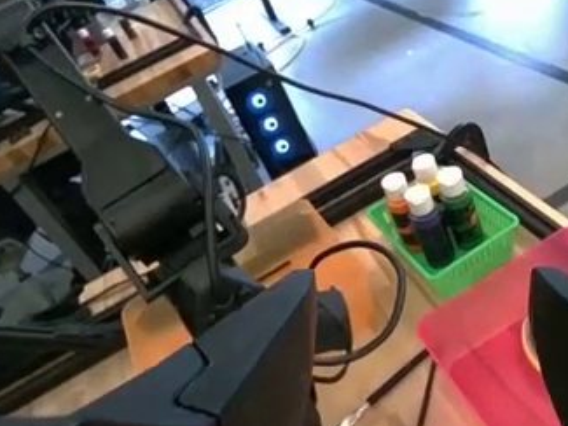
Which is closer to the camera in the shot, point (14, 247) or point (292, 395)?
point (292, 395)

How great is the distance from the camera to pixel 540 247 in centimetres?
50.0

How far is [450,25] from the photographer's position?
10.665 feet

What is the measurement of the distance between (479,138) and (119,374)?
549 millimetres

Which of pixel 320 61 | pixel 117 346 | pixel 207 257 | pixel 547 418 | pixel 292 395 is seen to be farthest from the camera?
pixel 320 61

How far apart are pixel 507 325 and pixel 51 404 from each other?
0.55 meters

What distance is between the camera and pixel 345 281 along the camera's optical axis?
67.5 centimetres

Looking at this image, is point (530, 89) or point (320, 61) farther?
point (320, 61)

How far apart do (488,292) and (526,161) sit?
5.508 feet

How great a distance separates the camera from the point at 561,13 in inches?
110.82

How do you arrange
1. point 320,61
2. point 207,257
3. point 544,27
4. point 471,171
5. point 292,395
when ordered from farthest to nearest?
point 320,61, point 544,27, point 471,171, point 207,257, point 292,395

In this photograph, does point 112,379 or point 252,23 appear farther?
point 252,23

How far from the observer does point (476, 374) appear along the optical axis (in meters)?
0.50

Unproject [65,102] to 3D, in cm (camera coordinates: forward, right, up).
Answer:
(44.0, -15.4, 8.0)

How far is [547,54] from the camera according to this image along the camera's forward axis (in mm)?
2538

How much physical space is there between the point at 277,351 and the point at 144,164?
14.12 inches

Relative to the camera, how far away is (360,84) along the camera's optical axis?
10.227 feet

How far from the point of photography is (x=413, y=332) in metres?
0.57

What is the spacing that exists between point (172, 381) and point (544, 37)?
304.5cm

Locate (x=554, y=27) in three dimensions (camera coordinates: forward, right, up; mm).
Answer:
(2722, 1380, 956)

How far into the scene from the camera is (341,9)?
169.58 inches

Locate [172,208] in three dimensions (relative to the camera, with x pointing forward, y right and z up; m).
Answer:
(0.409, -0.074, 0.003)
